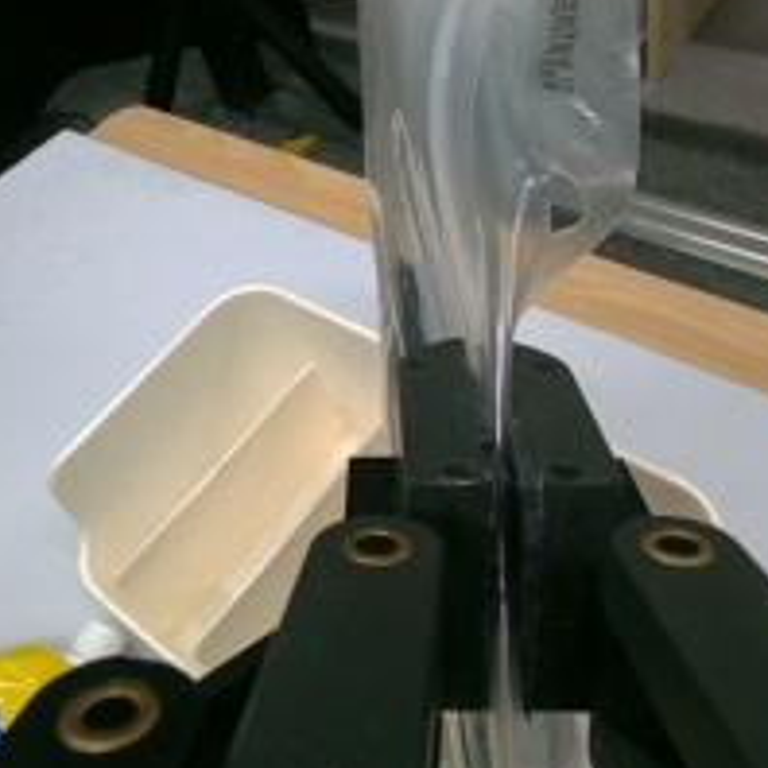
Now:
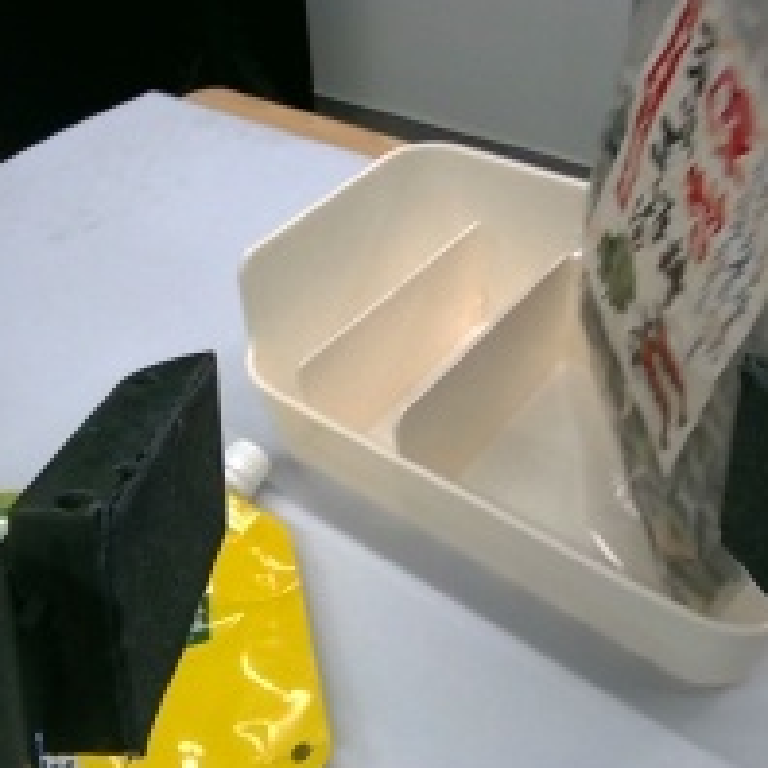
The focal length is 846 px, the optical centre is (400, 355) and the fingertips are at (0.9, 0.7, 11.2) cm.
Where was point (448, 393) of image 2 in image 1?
[252, 600]
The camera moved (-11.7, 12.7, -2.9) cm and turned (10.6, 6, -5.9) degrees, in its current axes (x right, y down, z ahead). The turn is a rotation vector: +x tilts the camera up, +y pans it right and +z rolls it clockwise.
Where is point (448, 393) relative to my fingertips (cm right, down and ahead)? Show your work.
Same point in image 1: (252, 600)
Lens distortion: small
Corrected for the turn = (252, 600) rotated by (-10.6, -6, 5.9) degrees = (108, 767)
Disparity in y = 767 - 393 = 374 px
Pixels from centre = 767 - 355 = 412 px
Depth = (focal length · move down - pixels from centre · move ahead) / disparity = (846 · 12.7 - 412 · (-2.9)) / 374 = (10744.2 - (-1194.8)) / 374 = 11939 / 374 = 31.9 cm
Right of the camera = (x - centre x) · depth / focal length = (448 - 400) · 31.9 / 846 = 1.8 cm
Down from the camera = (y - centre y) · depth / focal length = (393 - 355) · 31.9 / 846 = 1.4 cm
Offset = (right, down, depth) - fingertips = (1.8, 1.4, 31.9) - (0.9, 0.7, 11.2) = (0.9, 0.7, 20.7) cm
Between the fingers? no
